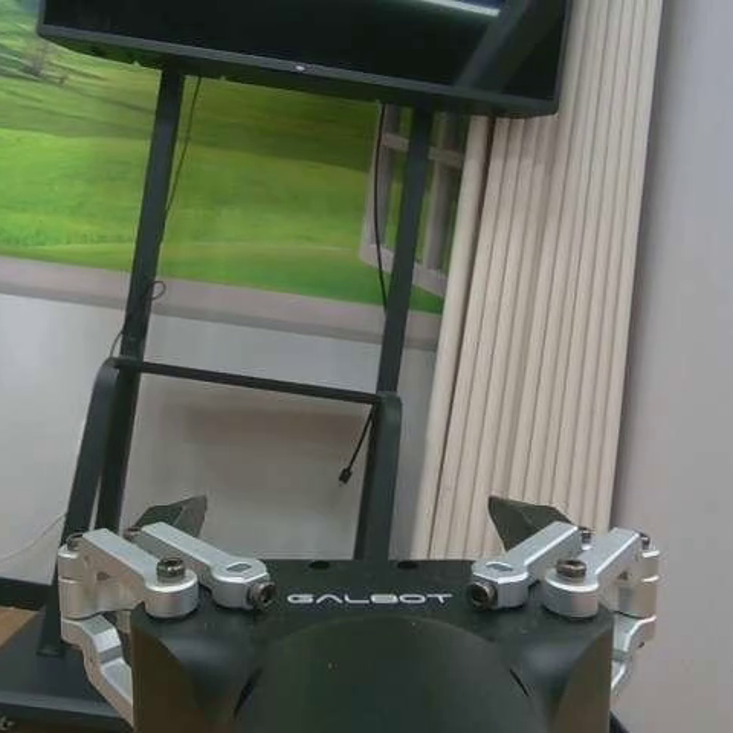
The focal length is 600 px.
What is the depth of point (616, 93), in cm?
119.3
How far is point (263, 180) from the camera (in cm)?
132.5
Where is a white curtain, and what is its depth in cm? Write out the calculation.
Position in the image: (535, 275)
Edges: (473, 269), (631, 289)
Size in pixels = √((631 − 473)² + (289 − 269)²) = 159 px
Actual size ≈ 32.1 cm
Distance = focal length × actual size / size in pixels = 600 × 32.1 / 159 = 121.1 cm
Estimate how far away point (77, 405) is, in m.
1.329
